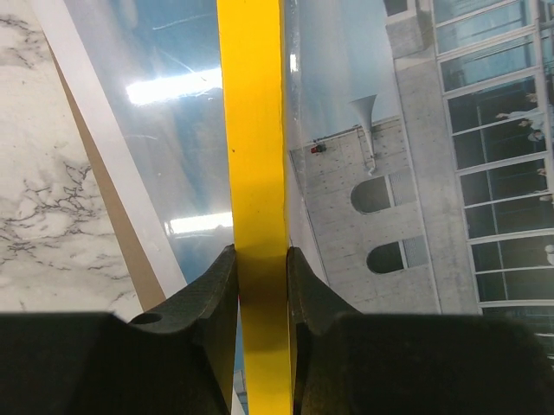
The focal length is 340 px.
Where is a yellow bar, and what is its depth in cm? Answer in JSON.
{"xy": [251, 23], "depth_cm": 11.0}
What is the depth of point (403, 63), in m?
0.148
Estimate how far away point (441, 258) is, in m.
0.174
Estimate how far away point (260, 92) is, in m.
0.116
